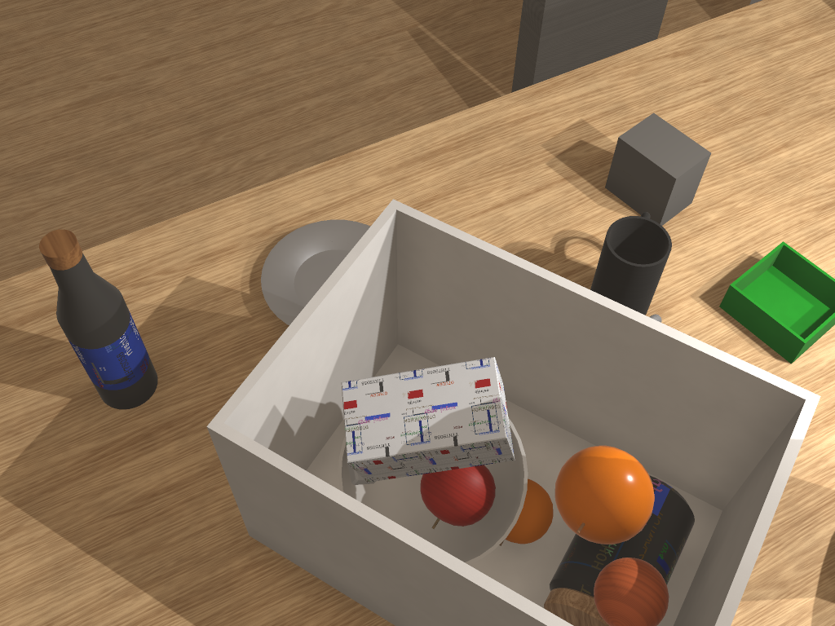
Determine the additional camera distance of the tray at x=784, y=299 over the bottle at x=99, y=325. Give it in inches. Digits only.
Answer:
8
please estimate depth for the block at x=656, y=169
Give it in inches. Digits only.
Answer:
40
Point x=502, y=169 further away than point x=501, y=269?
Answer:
Yes
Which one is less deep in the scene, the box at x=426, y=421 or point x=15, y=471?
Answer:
box at x=426, y=421
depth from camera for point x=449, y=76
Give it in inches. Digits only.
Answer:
89
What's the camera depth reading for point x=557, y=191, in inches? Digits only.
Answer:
43
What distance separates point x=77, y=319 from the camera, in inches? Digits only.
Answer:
31
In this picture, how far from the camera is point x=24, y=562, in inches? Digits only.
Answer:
33
